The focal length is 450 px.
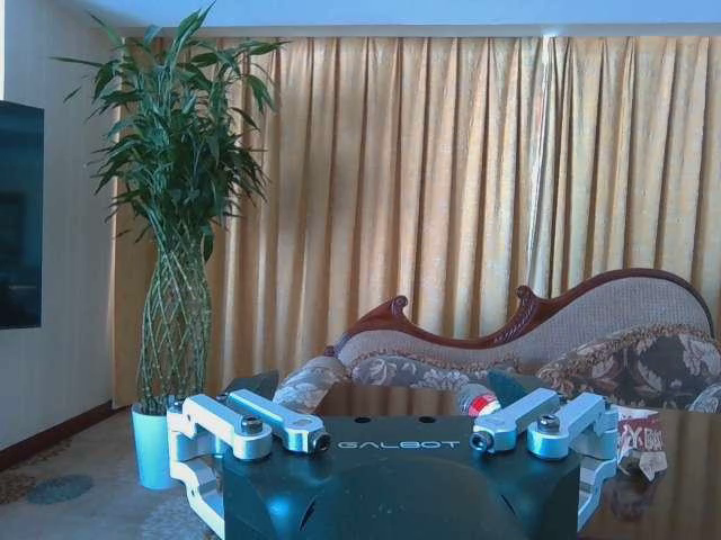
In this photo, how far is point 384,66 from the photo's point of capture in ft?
8.382

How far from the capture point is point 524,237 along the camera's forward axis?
8.181 feet

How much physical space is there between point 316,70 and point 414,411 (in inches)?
93.11

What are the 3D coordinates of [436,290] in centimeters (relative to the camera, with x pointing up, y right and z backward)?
(-8.5, 42.5, -254.4)

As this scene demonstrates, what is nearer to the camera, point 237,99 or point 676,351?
point 676,351

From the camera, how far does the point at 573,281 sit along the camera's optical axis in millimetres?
2495

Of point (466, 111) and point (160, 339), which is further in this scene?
point (466, 111)

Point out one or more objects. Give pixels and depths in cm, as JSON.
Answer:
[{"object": "bottle", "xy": [482, 403], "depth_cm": 65.0}]

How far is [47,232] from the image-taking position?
224.8 cm

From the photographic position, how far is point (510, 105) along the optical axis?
8.124 ft

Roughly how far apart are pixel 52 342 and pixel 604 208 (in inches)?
121.52

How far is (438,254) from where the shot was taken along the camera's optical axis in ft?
8.326

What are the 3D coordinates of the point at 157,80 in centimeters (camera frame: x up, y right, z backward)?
(86.1, -90.0, -193.4)

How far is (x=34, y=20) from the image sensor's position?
2.102 m

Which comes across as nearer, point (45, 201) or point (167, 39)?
point (45, 201)

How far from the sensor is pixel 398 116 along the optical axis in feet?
8.416

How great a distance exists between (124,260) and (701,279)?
10.994ft

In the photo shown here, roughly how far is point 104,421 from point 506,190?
2728 mm
